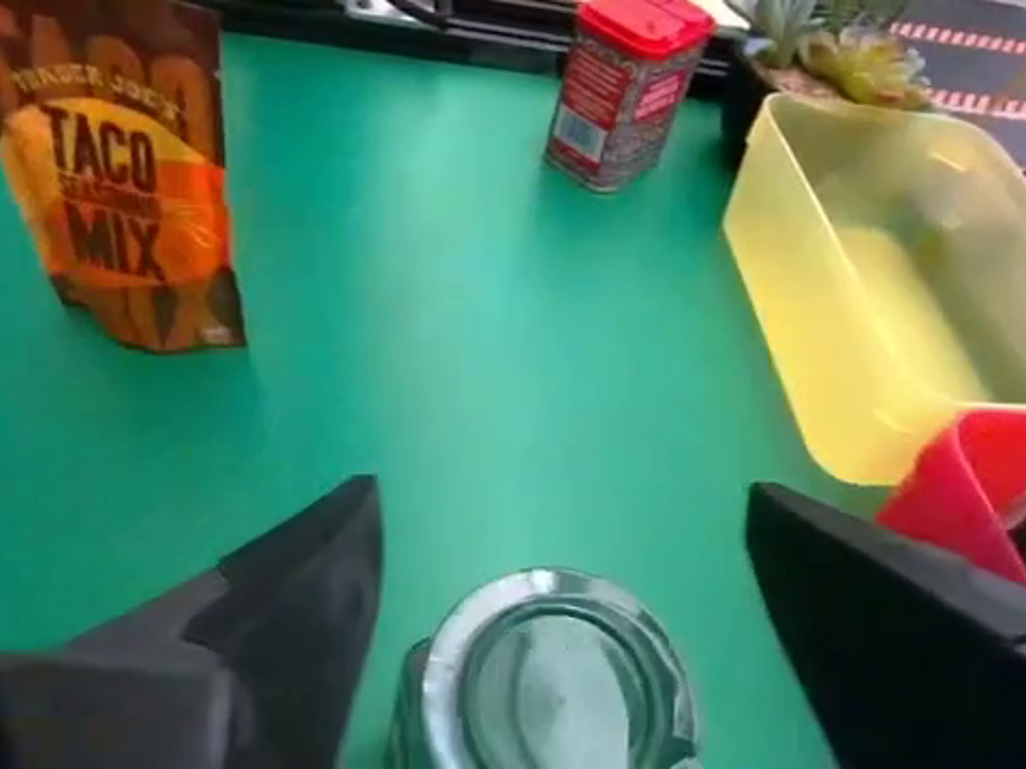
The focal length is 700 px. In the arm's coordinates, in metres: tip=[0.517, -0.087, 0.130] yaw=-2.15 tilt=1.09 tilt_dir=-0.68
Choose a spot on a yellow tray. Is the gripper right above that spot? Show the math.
Yellow tray: pixel (941, 308)
Going straight down, the gripper lands at: (547, 561)
Offset right in the picture ≈ 0.239 m
Offset up in the picture ≈ 0.212 m
Picture right, in the arm's axes = (cos(yaw), sin(yaw)) = (cos(-2.15), sin(-2.15)) = (-0.547, -0.837)
Picture up, in the arm's axes = (-sin(yaw), cos(yaw)) = (0.837, -0.547)
Move = offset right × picture right + offset up × picture up = 0.239 × (-0.547, -0.837) + 0.212 × (0.837, -0.547) = (0.047, -0.316) m
New position = tip + move = (0.517, -0.087) + (0.047, -0.316) = (0.564, -0.403) m
Length of the move = √(0.047² + (-0.316)²) = 0.319 m
Lined up (within 0.02 m)? 0.319 ≥ 0.02, so no
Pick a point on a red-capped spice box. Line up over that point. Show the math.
Red-capped spice box: pixel (642, 35)
Going straight down, the gripper lands at: (547, 561)
Offset right in the picture ≈ 0.055 m
Offset up in the picture ≈ 0.268 m
Picture right, in the arm's axes = (cos(yaw), sin(yaw)) = (cos(-2.15), sin(-2.15)) = (-0.547, -0.837)
Picture up, in the arm's axes = (-sin(yaw), cos(yaw)) = (0.837, -0.547)
Move = offset right × picture right + offset up × picture up = 0.055 × (-0.547, -0.837) + 0.268 × (0.837, -0.547) = (0.194, -0.193) m
New position = tip + move = (0.517, -0.087) + (0.194, -0.193) = (0.711, -0.280) m
Length of the move = √(0.194² + (-0.193)²) = 0.274 m
Lined up before moving (within 0.02 m)? 0.274 ≥ 0.02, so no
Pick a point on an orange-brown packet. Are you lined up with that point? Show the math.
Orange-brown packet: pixel (92, 73)
Going straight down, the gripper lands at: (547, 561)
Offset right in the picture ≈ -0.126 m
Offset up in the picture ≈ 0.132 m
Picture right, in the arm's axes = (cos(yaw), sin(yaw)) = (cos(-2.15), sin(-2.15)) = (-0.547, -0.837)
Picture up, in the arm's axes = (-sin(yaw), cos(yaw)) = (0.837, -0.547)
Move = offset right × picture right + offset up × picture up = -0.126 × (-0.547, -0.837) + 0.132 × (0.837, -0.547) = (0.179, 0.033) m
New position = tip + move = (0.517, -0.087) + (0.179, 0.033) = (0.696, -0.054) m
Length of the move = √(0.179² + 0.033²) = 0.182 m
Lined up (within 0.02 m)? 0.182 ≥ 0.02, so no
